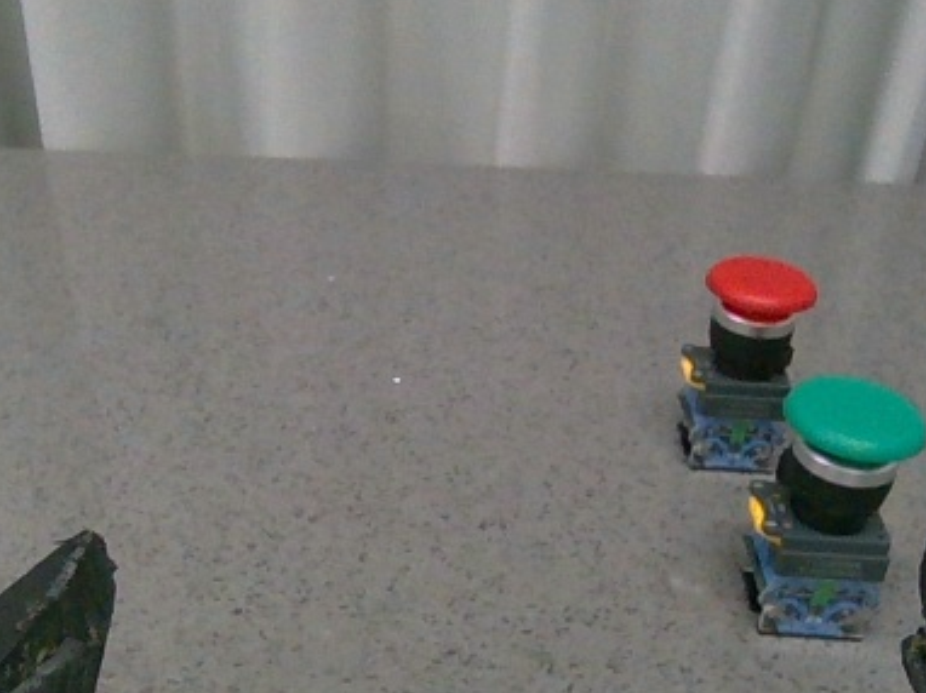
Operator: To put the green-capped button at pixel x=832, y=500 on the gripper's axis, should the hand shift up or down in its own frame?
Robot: The gripper should go down.
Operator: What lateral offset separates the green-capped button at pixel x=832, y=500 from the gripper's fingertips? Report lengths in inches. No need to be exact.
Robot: Probably 4 in right.
